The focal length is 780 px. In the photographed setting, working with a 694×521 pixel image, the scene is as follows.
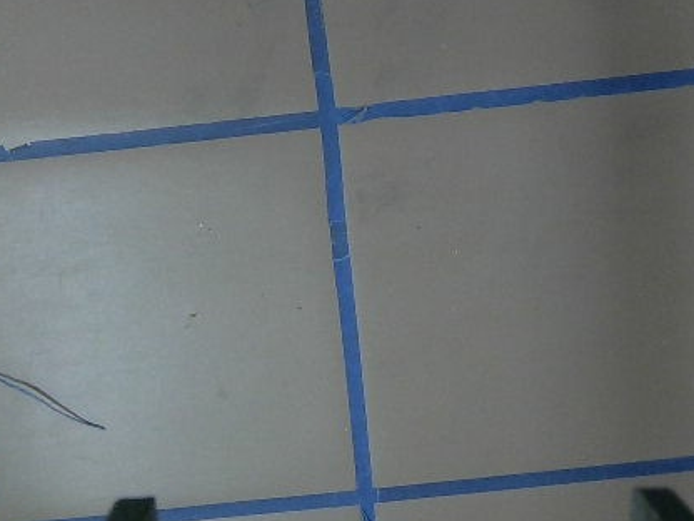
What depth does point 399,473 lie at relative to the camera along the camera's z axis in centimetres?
49.8

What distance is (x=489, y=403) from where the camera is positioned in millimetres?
489

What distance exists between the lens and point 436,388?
486 mm

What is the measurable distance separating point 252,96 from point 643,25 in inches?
8.96

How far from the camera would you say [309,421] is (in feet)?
1.605

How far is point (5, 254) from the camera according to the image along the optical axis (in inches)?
18.22

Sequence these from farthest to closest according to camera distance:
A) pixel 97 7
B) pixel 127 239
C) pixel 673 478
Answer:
pixel 673 478, pixel 127 239, pixel 97 7

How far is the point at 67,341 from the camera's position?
475 millimetres

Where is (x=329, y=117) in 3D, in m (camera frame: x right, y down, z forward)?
(-0.010, -0.083, 0.450)

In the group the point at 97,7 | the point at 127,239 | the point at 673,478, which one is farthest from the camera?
the point at 673,478

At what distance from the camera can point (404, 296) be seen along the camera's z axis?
47.3 cm

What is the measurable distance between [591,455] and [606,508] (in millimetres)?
38

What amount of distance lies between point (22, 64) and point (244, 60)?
0.420ft

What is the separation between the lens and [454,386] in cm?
48.6

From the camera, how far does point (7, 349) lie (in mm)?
475

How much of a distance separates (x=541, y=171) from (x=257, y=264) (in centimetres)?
17.8

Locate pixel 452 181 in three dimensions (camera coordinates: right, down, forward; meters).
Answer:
(0.063, -0.047, 0.459)

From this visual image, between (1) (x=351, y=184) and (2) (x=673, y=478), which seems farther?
(2) (x=673, y=478)

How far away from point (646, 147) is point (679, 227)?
0.174ft

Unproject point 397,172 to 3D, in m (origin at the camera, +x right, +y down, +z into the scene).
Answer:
(0.030, -0.052, 0.457)

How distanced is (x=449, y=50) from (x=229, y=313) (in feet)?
0.666

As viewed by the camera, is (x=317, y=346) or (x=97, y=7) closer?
(x=97, y=7)
